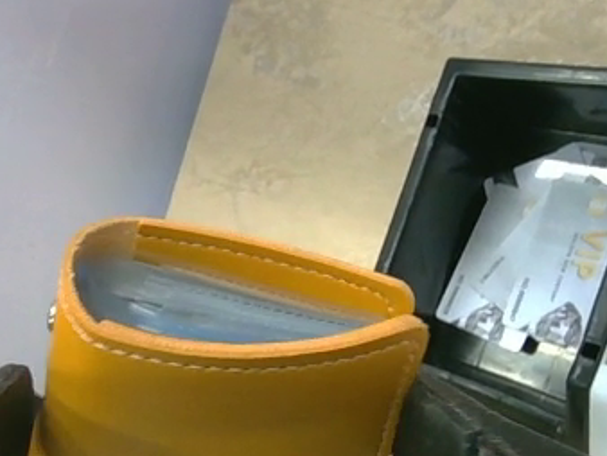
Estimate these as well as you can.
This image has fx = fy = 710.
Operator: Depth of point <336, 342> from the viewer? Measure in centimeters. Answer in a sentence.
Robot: Measured from the camera, point <336, 342> is 12.0 centimeters away.
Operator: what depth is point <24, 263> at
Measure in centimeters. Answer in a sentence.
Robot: Along the camera's viewing axis, point <24, 263> is 56.2 centimeters out.
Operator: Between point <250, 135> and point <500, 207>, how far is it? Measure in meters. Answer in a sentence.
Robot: The distance separating point <500, 207> and point <250, 135> is roughly 0.225 meters.
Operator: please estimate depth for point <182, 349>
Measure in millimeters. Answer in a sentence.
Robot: The range from the camera to point <182, 349> is 117 millimeters.
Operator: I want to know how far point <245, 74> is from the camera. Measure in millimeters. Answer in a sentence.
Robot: Point <245, 74> lies at roughly 596 millimeters from the camera.
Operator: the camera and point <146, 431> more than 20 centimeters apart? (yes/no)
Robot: no
